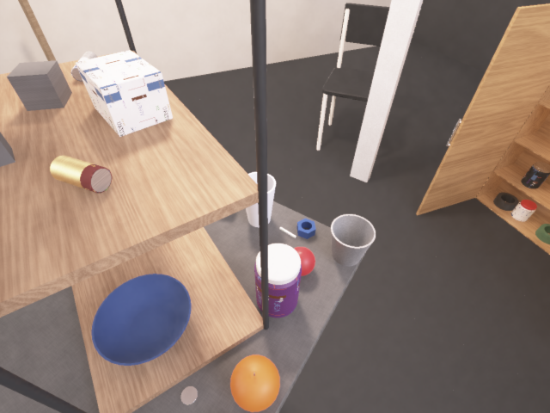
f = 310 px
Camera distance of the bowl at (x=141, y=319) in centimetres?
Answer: The bowl at (x=141, y=319) sits about 53.1 centimeters away.
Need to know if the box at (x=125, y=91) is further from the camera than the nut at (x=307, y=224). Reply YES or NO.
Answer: NO
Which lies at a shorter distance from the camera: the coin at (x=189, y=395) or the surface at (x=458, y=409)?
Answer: The coin at (x=189, y=395).
